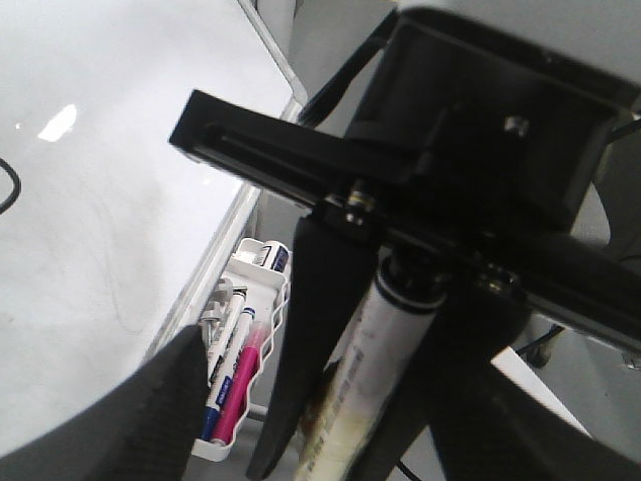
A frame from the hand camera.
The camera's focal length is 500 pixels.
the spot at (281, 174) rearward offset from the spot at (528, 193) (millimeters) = 24
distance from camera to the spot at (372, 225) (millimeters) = 122
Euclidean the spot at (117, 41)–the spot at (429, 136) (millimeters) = 291
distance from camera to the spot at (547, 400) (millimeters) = 482
